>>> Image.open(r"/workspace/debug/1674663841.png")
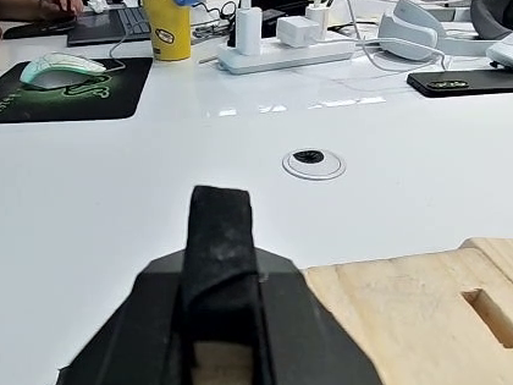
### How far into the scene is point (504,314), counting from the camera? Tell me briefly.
It's roughly 0.194 m from the lens.

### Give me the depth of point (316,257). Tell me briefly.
0.258 m or so.

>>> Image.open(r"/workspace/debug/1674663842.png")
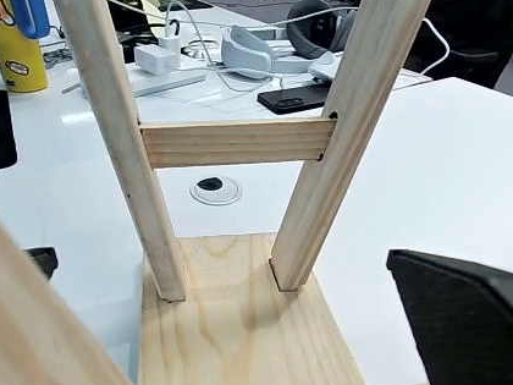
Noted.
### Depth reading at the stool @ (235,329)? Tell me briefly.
Roughly 0.217 m from the viewpoint.

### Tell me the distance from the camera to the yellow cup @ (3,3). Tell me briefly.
Close to 0.542 m.

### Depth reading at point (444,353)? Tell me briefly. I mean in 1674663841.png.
Roughly 0.173 m from the viewpoint.

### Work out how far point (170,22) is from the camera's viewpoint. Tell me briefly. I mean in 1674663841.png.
The camera is 0.650 m from point (170,22).

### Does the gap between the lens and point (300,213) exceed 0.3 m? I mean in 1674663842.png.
No

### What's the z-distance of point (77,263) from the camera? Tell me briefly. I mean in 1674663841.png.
It's about 0.244 m away.

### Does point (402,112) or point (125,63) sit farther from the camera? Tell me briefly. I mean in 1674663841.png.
I'd go with point (125,63).

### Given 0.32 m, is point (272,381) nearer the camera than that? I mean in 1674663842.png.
Yes

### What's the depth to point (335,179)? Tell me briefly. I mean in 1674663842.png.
Around 0.199 m.

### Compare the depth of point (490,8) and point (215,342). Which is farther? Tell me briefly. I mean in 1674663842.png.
Point (490,8) is farther.

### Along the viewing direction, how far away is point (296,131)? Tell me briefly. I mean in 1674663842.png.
That's 0.200 m.

